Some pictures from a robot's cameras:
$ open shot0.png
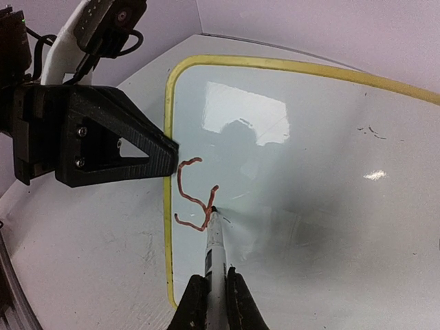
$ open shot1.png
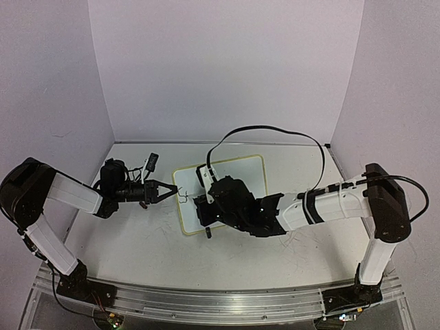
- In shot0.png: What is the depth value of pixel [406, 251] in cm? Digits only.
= 10.4
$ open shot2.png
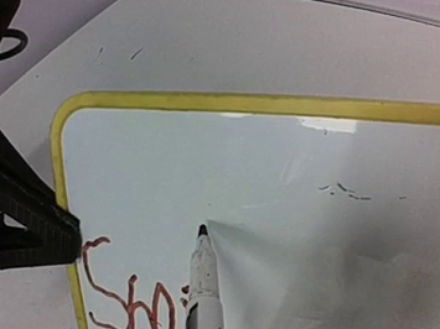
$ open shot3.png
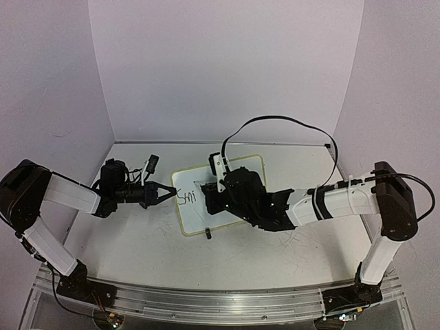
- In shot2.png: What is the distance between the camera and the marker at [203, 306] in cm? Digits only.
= 10.8
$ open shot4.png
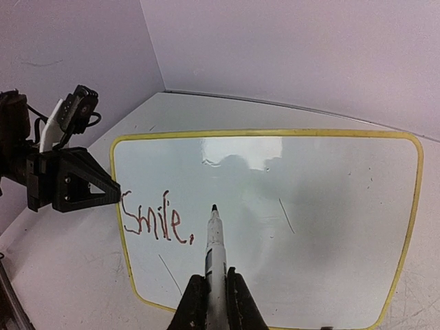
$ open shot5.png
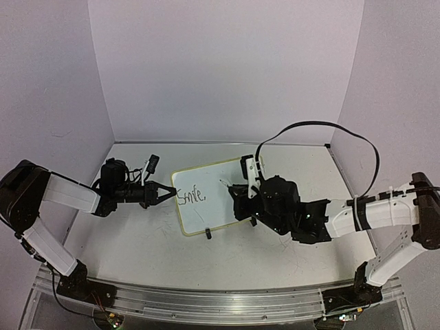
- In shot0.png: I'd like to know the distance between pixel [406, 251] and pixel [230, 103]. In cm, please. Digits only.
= 13.8
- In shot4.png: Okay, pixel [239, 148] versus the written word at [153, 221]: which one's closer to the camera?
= pixel [239, 148]
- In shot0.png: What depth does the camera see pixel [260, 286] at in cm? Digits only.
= 15.4
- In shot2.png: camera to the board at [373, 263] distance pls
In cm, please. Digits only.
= 13.0
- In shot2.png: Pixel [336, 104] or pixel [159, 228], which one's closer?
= pixel [336, 104]
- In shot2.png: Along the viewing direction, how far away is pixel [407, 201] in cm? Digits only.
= 12.1
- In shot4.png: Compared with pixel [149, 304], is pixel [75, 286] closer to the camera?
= nope
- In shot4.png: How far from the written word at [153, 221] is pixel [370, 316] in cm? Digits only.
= 25.1
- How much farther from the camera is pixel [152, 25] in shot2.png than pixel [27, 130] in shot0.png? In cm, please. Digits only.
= 46.9
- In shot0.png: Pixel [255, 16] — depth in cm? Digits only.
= 52.6
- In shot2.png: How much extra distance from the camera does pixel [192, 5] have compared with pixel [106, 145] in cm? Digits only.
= 44.3
